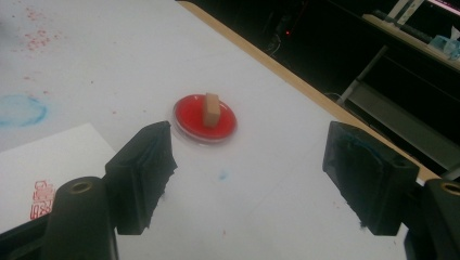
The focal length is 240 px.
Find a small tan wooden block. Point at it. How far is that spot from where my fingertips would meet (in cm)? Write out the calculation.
Where the fingertips would meet: pixel (248, 148), depth: about 11.2 cm
Small tan wooden block: pixel (212, 106), depth: about 26.6 cm
Ahead = object depth - fingertip depth = 26.6 - 11.2 = 15.4 cm
Right of the fingertips: about -2.8 cm
Down from the fingertips: about -3.5 cm
Total distance = sqrt(ahead^2 + right^2 + down^2) = sqrt(15.4^2 + (-2.8)^2 + (-3.5)^2) = 16.0 cm
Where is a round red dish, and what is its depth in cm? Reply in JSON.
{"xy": [189, 105], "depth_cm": 29.0}
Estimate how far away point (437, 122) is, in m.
1.33
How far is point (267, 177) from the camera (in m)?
0.27
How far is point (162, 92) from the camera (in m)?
0.31
